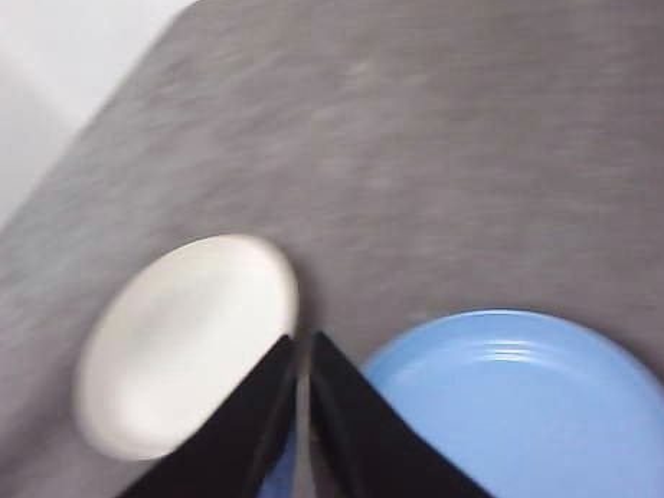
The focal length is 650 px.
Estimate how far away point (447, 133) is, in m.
0.566
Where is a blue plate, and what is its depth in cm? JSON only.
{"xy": [549, 413], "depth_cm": 37.5}
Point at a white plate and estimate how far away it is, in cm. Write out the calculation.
Pixel: (183, 331)
Endpoints: (85, 436), (270, 244)
Size in the image = √((270 − 85)² + (436 − 244)²) = 267 px
Actual size ≈ 21.7 cm
Distance from the camera = focal length × actual size ÷ size in the image = 650 × 21.7 ÷ 267 = 52.8 cm
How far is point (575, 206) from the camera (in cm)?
45.6
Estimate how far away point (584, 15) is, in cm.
58.2
